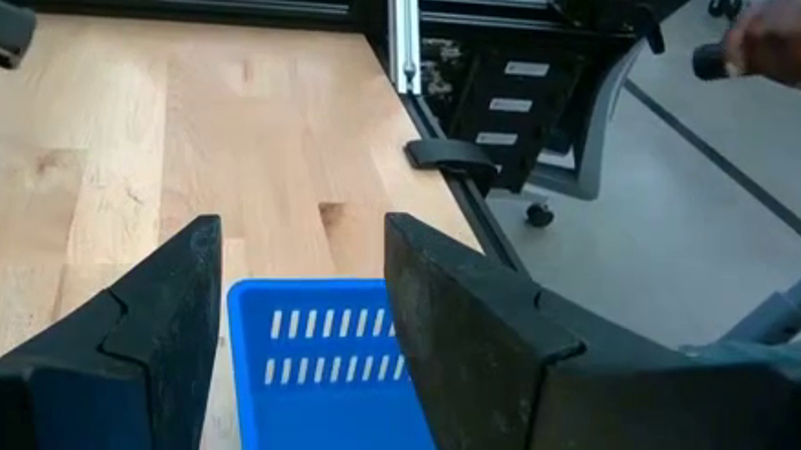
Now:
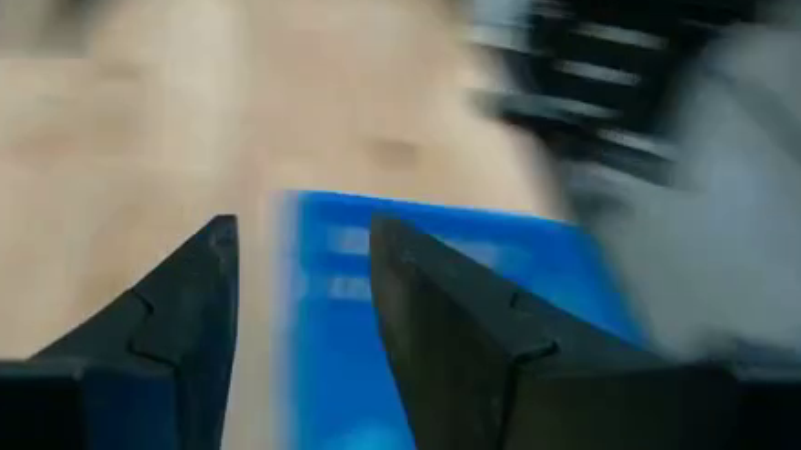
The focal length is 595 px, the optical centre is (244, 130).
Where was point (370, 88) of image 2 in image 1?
[292, 148]
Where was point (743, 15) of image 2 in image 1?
[621, 38]
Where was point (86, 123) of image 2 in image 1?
[3, 220]
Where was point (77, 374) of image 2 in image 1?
on the gripper
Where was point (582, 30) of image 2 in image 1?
[485, 65]
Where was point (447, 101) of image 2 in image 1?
[367, 152]
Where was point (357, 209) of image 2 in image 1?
[288, 286]
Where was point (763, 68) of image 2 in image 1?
[648, 75]
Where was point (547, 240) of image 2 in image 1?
hidden
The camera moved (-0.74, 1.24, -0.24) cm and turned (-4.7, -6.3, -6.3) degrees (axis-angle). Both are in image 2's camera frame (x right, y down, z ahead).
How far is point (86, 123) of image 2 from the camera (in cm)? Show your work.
Same point in image 1: (3, 220)
Lens distortion: small
With the camera's turn undone = (3, 220) rotated by (4.7, 6.3, 6.3) degrees = (72, 146)
Shift in y = 146 - 123 = 23 px
Pixels from centre = 146 - 130 = 16 px
Depth = (focal length × move down - pixels from centre × move ahead) / shift = (595 × 1.24 - 16 × (-0.24)) / 23 = (737.8 - (-3.84)) / 23 = 741.64 / 23 = 32.2 cm
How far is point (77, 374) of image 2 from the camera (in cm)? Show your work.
Same point in image 1: it moves with the camera, so can't triangulate
Depth by eye ≈ 3.5 cm
